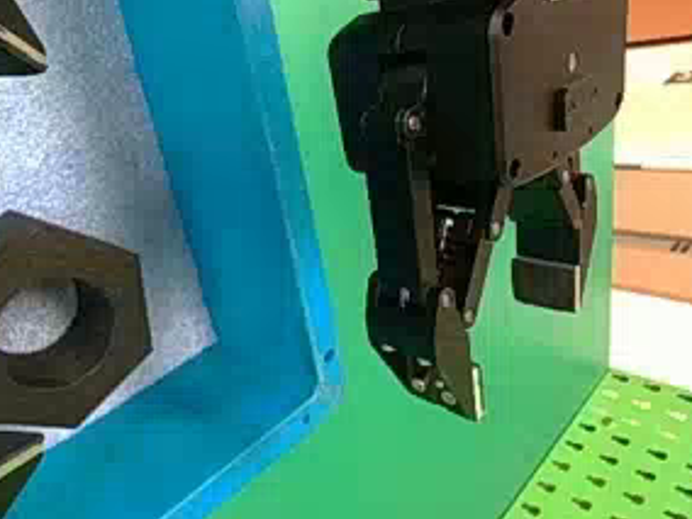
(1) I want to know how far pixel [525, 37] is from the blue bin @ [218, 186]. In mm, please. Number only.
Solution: 184
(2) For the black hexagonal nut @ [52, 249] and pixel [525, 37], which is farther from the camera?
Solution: black hexagonal nut @ [52, 249]
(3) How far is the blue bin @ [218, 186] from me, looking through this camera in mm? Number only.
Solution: 280
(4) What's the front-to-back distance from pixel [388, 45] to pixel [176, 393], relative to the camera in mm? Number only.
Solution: 153
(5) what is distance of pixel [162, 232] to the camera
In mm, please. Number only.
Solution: 306
